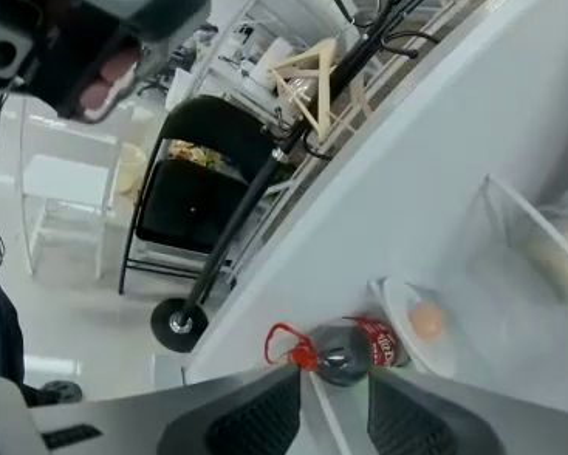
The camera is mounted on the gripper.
Operator: What distance is there between the spot at pixel (500, 126) and the spot at pixel (472, 381) in mm? Answer in JSON.
Robot: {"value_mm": 479}
Operator: Quick one: depth of the spot at pixel (160, 265) in mm? Answer in JSON.
Robot: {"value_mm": 1191}
Operator: Depth of the spot at pixel (361, 297) minus depth of the spot at pixel (500, 126) in mm? Answer in JSON.
Robot: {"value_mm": 160}
